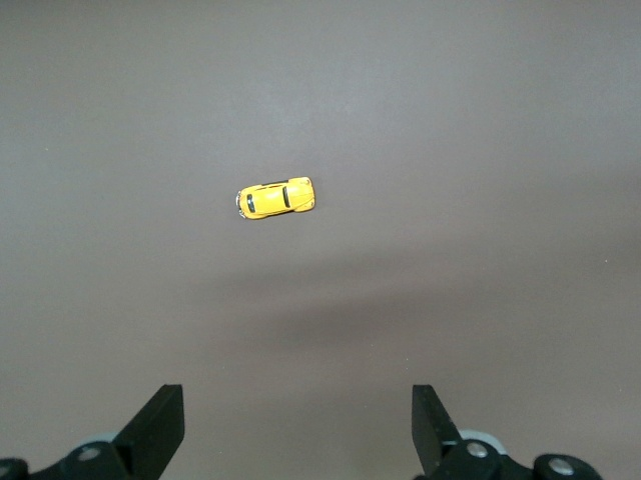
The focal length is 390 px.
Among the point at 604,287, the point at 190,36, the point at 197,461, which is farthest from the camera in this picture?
the point at 197,461

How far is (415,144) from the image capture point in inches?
21.81

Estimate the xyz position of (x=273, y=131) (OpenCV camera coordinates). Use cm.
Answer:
(-7.0, -16.0, 54.8)

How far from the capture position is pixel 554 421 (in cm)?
63.4

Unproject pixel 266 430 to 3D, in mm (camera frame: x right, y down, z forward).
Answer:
(-92, 304, 629)

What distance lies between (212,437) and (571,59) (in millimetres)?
785

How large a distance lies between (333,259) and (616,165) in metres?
0.438

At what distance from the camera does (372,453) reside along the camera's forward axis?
63.9 cm

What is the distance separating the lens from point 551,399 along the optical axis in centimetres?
62.7

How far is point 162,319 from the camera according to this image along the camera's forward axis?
0.594 meters

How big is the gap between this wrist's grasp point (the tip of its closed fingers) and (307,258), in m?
0.420

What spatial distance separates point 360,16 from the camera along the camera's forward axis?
523 millimetres

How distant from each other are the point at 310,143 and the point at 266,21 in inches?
6.77

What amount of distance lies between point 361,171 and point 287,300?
0.222 meters

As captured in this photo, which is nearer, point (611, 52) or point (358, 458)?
point (611, 52)

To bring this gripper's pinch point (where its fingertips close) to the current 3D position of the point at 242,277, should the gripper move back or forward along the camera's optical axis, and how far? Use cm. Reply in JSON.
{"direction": "forward", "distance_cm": 42.1}

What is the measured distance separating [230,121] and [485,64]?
1.194 ft

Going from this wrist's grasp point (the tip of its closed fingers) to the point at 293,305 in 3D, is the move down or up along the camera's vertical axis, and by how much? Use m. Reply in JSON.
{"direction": "down", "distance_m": 0.031}

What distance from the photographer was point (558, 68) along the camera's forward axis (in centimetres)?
53.9

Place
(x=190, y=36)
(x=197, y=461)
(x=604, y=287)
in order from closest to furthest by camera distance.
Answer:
1. (x=190, y=36)
2. (x=604, y=287)
3. (x=197, y=461)

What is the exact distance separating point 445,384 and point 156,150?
22.30 inches

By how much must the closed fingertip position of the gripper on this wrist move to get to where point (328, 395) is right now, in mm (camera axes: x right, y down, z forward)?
(17, 180, 456)

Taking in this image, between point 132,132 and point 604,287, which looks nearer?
point 132,132

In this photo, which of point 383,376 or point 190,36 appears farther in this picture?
point 383,376

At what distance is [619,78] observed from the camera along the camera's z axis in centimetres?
54.3

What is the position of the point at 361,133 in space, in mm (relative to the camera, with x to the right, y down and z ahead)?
(53, -158, 550)

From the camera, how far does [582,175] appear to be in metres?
0.566
